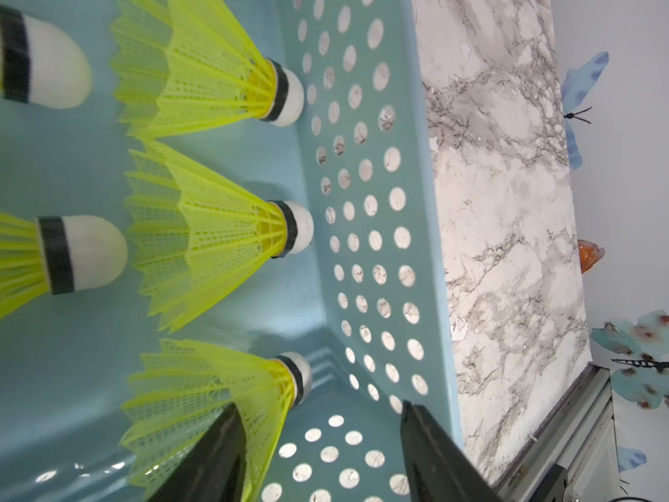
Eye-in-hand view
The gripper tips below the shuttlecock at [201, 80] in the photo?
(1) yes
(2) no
1

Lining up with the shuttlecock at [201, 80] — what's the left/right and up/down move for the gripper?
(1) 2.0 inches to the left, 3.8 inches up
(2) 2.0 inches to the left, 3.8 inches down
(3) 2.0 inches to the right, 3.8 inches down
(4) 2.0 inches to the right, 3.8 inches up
1

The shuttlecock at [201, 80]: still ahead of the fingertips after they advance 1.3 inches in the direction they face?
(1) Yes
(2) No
1

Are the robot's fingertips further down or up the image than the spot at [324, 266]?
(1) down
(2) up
1

